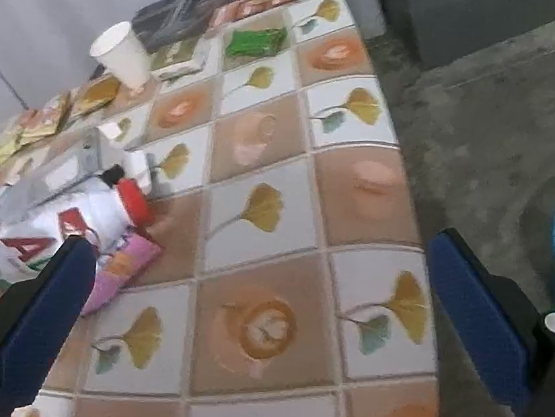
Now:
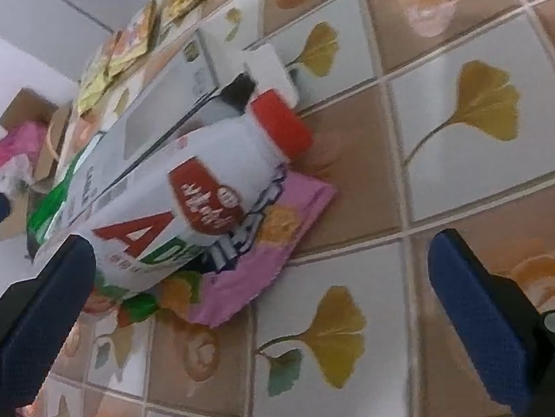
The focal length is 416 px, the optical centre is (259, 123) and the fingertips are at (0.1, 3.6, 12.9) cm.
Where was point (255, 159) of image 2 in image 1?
[113, 219]
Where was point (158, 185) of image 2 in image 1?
[48, 221]
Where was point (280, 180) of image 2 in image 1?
[126, 236]
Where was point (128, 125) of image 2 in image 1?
[33, 182]
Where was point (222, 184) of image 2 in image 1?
[89, 228]
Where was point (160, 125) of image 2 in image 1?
[55, 186]
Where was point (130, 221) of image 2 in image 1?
[27, 238]
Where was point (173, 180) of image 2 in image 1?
[59, 218]
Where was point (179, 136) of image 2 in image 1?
[68, 195]
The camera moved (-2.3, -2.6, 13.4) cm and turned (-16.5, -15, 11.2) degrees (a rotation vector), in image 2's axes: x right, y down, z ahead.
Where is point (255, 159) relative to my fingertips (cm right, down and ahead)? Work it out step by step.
Match in image 1: (113, 219)
Lens distortion: too large to triangulate
Depth: about 21.9 cm
Right of the camera = (x - centre x) * depth / focal length = (255 - 259) * 21.9 / 416 = -0.2 cm
Down from the camera = (y - centre y) * depth / focal length = (159 - 123) * 21.9 / 416 = 1.9 cm
Offset = (right, down, depth) - fingertips = (-0.2, 1.9, 21.9) - (0.1, 3.6, 12.9) = (-0.3, -1.7, 9.0) cm
Would closing now pinch that exact spot? no
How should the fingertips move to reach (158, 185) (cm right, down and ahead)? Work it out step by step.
Match in image 1: (48, 221)
Lens distortion: too large to triangulate
Depth: about 21.9 cm
Right of the camera: about -5.5 cm
Down from the camera: about 3.4 cm
Offset = (right, down, depth) - fingertips = (-5.5, 3.4, 21.9) - (0.1, 3.6, 12.9) = (-5.6, -0.2, 9.0) cm
Would closing now pinch that exact spot? no
